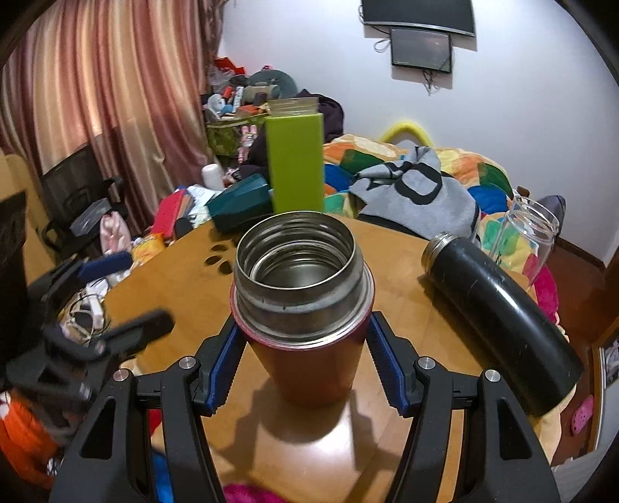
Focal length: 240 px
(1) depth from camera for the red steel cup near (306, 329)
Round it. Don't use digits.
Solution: Eight centimetres
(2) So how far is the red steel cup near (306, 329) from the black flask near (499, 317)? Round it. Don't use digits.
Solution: Seventeen centimetres
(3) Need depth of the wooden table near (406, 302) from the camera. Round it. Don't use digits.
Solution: Twenty-two centimetres
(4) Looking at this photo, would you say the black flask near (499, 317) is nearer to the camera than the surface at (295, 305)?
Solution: No
